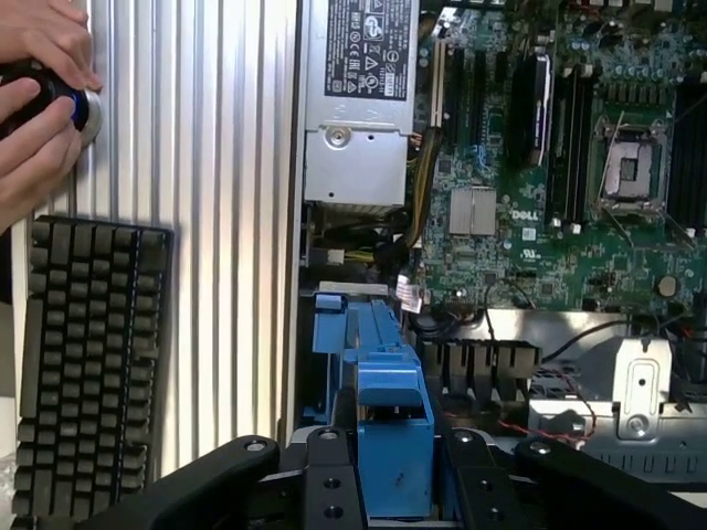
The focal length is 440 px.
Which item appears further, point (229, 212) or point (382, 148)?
point (229, 212)

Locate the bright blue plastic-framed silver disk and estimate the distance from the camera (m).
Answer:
(392, 430), 0.112 m

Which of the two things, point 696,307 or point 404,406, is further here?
point 696,307

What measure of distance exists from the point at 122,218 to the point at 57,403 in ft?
0.614

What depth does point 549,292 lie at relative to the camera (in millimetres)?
433

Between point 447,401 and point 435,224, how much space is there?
168 mm

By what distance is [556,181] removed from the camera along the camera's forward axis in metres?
0.413

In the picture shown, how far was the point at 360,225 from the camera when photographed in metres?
0.338

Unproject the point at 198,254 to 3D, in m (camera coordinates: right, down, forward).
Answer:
(-0.157, -0.016, 0.440)

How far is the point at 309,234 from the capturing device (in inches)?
11.78

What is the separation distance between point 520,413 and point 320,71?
30.2 cm

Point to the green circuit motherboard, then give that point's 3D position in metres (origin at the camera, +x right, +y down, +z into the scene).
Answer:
(497, 166), at (0.141, -0.101, 0.422)

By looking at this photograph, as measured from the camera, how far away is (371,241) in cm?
41.4

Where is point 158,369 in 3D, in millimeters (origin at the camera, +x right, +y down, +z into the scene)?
(-194, 99, 431)

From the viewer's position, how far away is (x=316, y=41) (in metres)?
0.262

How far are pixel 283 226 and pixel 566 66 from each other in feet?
1.036

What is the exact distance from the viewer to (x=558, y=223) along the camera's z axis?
0.408 m

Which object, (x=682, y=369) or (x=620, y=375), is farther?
(x=682, y=369)

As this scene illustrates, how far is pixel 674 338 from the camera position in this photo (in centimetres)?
44.4

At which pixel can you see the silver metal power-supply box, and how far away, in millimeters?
(354, 155), 270 millimeters
